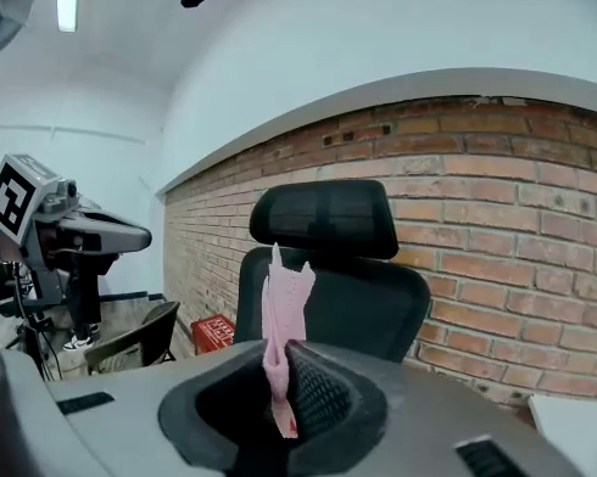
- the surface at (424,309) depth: 39 cm.
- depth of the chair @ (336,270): 51 cm.
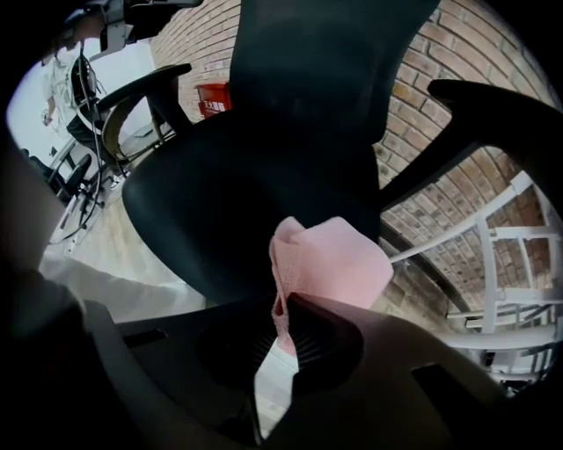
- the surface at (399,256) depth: 49 cm.
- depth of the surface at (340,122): 29 cm.
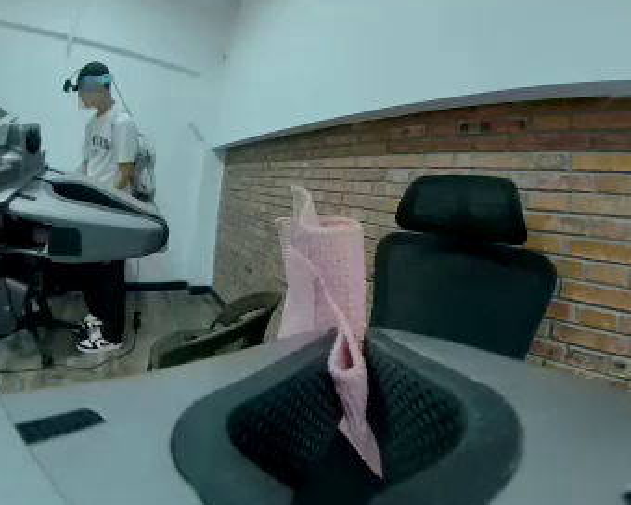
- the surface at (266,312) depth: 112 cm.
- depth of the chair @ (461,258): 82 cm.
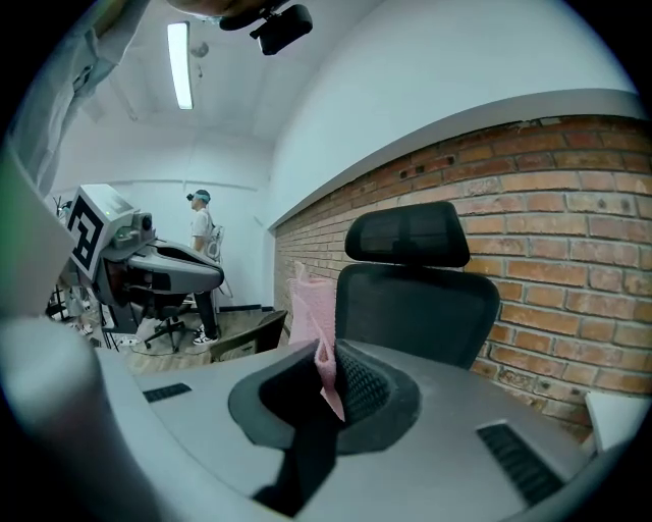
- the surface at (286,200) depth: 162 cm.
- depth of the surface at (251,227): 272 cm.
